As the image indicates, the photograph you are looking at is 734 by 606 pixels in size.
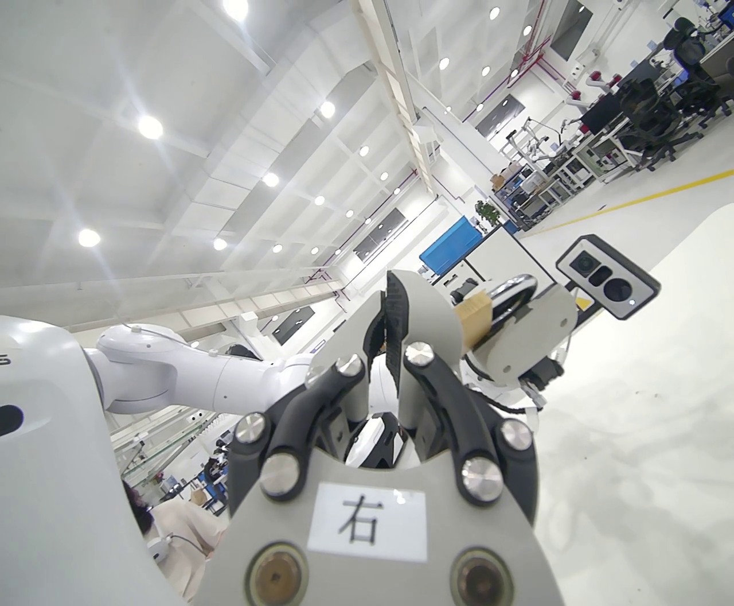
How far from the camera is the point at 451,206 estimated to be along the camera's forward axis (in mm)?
6380

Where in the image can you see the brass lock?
[474,313]

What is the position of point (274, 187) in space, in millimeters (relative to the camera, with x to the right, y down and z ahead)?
(-1655, -1754, 4502)

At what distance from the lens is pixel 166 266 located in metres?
4.27

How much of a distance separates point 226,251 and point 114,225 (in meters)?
1.77

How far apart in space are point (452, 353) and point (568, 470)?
31.7cm

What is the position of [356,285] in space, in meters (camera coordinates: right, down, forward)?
(-0.422, -0.174, 7.080)

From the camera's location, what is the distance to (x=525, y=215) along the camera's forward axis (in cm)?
544.6

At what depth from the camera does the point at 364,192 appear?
245.63 inches

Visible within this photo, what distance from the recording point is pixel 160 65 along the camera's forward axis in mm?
2335

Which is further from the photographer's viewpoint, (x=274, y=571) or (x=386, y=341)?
(x=386, y=341)

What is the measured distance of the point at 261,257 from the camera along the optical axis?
563.8 cm

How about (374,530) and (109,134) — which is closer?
(374,530)

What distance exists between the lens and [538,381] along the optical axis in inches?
7.95

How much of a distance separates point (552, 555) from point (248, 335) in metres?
6.39

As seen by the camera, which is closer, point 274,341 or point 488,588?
point 488,588

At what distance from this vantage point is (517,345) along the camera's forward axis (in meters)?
0.19

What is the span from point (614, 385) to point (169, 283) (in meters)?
5.83
